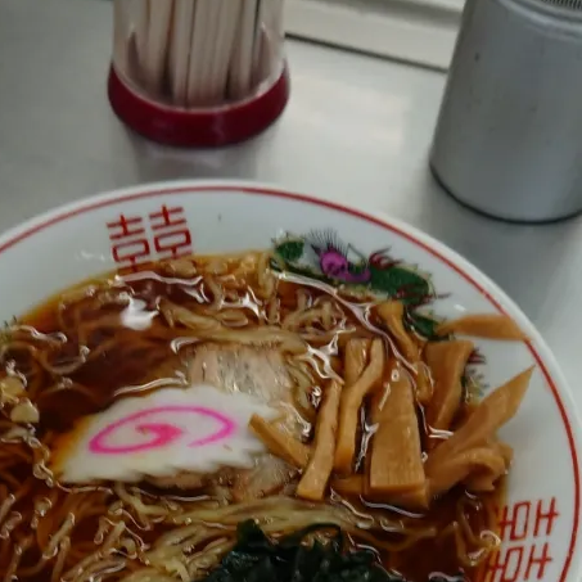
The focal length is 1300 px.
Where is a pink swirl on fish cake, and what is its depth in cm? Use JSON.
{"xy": [161, 429], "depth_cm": 38.6}
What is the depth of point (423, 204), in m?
0.454
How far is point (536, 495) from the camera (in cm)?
34.0
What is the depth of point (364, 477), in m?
0.368
